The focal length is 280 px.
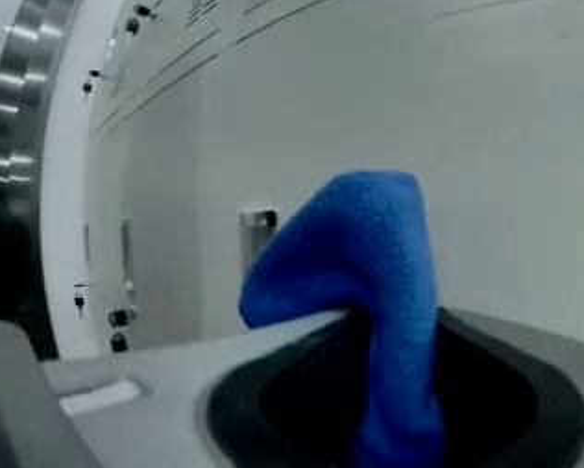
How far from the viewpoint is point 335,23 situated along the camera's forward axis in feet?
0.505

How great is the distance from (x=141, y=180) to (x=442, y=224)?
0.364 metres

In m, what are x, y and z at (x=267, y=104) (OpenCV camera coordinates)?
(-0.023, -0.093, 0.198)

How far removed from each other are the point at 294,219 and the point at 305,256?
1.5 centimetres

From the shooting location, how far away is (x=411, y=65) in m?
0.122

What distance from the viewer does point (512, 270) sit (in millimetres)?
100

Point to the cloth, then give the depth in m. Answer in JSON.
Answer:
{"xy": [372, 256], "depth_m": 0.097}

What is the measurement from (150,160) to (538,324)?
39.5 cm

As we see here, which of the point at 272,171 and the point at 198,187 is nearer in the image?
the point at 272,171

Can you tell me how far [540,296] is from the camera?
0.092 m

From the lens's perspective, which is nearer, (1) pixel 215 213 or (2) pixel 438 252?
(2) pixel 438 252

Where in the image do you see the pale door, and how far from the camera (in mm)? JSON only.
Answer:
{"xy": [457, 86], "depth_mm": 106}

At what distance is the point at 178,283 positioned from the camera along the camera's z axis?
303 millimetres

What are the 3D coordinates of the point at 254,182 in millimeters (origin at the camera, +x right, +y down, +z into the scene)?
(-28, -37, 210)

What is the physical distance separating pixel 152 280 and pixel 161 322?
5.0 cm

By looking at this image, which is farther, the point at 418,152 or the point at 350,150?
the point at 350,150

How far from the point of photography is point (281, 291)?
126mm

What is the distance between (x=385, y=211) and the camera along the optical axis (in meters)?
0.095

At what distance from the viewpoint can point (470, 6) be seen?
0.094 meters
